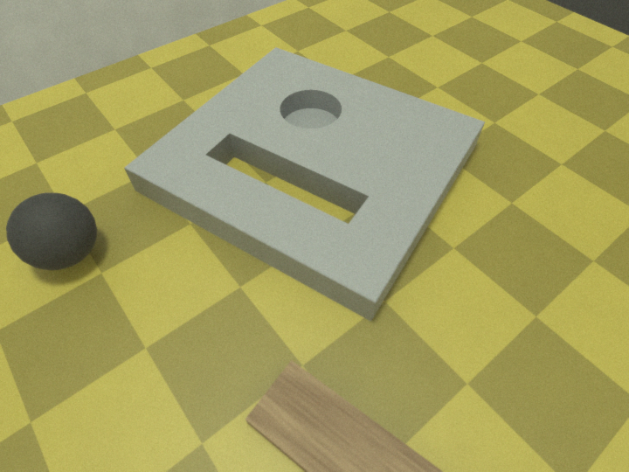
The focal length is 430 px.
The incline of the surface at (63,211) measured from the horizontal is 37 degrees.
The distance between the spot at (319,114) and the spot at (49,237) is 0.194 metres.
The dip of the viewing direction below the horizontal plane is 54 degrees.
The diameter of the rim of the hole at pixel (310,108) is 0.043 metres.
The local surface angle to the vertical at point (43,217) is 67 degrees.
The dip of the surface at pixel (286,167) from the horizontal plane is 90 degrees.
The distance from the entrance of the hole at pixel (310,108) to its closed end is 0.016 metres.
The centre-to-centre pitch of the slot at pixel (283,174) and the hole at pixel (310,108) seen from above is 0.066 metres.
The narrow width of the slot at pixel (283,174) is 0.024 metres.
